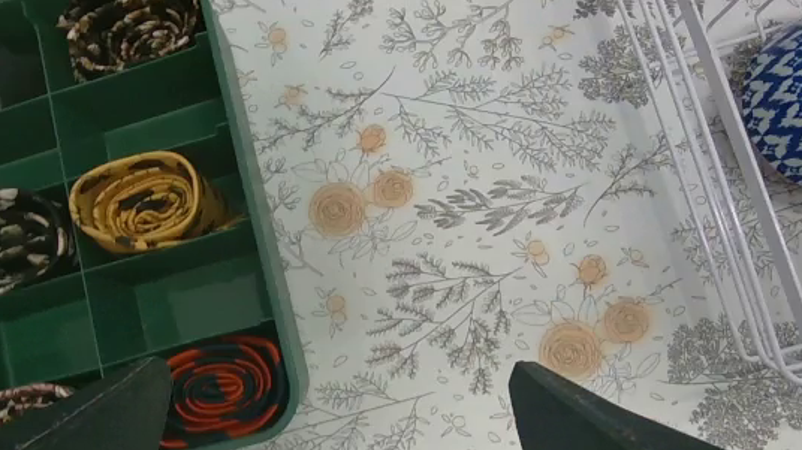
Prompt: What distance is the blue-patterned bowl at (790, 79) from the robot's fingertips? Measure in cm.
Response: 33.6

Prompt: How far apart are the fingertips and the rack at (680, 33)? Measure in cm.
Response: 40.1

